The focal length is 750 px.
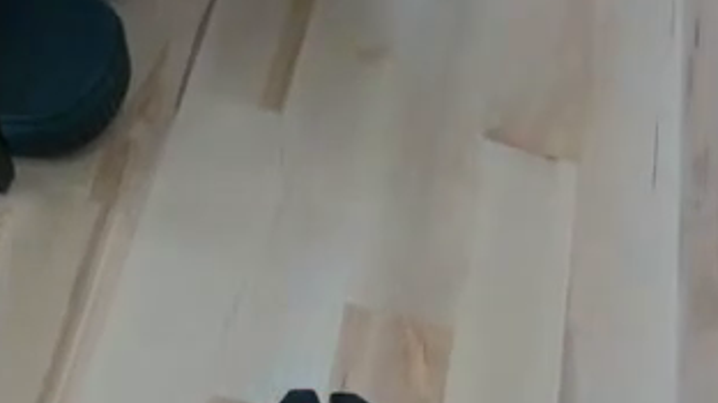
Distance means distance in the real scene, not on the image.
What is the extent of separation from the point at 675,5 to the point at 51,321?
0.41m

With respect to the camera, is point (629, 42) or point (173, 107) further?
point (629, 42)

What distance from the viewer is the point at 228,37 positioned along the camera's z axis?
0.40 metres

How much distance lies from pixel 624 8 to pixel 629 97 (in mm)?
70

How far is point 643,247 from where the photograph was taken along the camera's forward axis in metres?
0.40

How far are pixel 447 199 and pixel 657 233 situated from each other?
0.11 m

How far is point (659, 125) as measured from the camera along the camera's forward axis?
448mm

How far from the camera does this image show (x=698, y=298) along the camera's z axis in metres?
0.40

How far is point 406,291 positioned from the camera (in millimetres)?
353

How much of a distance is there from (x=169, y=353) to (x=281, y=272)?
64 mm

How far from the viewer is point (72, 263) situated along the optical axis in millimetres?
314

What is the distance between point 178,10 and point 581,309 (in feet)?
0.84

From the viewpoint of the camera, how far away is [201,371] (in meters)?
0.31

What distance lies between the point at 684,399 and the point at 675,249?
8.0cm

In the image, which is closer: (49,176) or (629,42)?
(49,176)

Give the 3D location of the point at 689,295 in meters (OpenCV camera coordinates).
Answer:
(0.164, 0.049, 0.395)

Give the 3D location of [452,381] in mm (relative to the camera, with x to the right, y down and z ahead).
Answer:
(41, 82, 339)

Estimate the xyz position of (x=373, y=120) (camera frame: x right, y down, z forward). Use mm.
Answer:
(6, -40, 397)

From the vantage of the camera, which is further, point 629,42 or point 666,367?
point 629,42

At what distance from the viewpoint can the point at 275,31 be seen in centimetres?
41.2

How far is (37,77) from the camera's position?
310 mm
